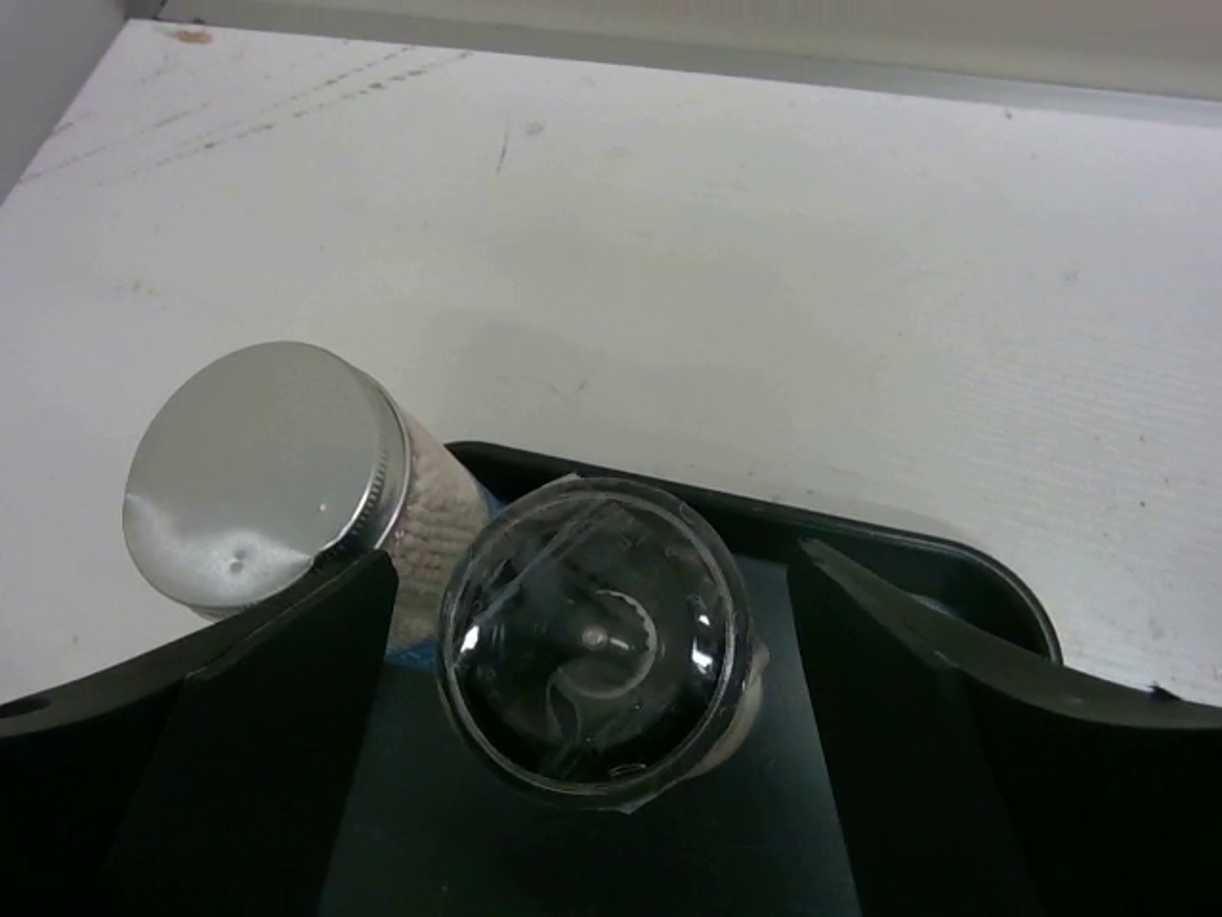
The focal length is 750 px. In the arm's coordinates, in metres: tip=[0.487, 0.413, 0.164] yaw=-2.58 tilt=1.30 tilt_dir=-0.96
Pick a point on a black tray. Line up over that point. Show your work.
Black tray: at (440, 839)
Where the gripper would land: (589, 562)
Offset right in the picture ~ -0.083 m
Offset up in the picture ~ -0.055 m
Picture right, in the arm's axes = (cos(yaw), sin(yaw)) = (cos(-2.58), sin(-2.58)) = (-0.846, -0.533)
Picture up, in the arm's axes = (-sin(yaw), cos(yaw)) = (0.533, -0.846)
Move = offset right * picture right + offset up * picture up = -0.083 * (-0.846, -0.533) + (-0.055) * (0.533, -0.846) = (0.041, 0.091) m
Target = tip + move = (0.487, 0.413) + (0.041, 0.091) = (0.528, 0.504) m
Length of the move = sqrt(0.041**2 + 0.091**2) = 0.100 m
Lined up to begin with (within 0.02 m)? 0.100 >= 0.02, so no
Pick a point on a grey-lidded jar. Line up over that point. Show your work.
Grey-lidded jar: at (281, 459)
Where the gripper would land: (589, 562)
Offset right in the picture ~ -0.058 m
Offset up in the picture ~ 0.019 m
Picture right, in the arm's axes = (cos(yaw), sin(yaw)) = (cos(-2.58), sin(-2.58)) = (-0.846, -0.533)
Picture up, in the arm's axes = (-sin(yaw), cos(yaw)) = (0.533, -0.846)
Move = offset right * picture right + offset up * picture up = -0.058 * (-0.846, -0.533) + 0.019 * (0.533, -0.846) = (0.059, 0.015) m
Target = tip + move = (0.487, 0.413) + (0.059, 0.015) = (0.546, 0.428) m
Length of the move = sqrt(0.059**2 + 0.015**2) = 0.061 m
Lined up to begin with (within 0.02 m)? 0.061 >= 0.02, so no
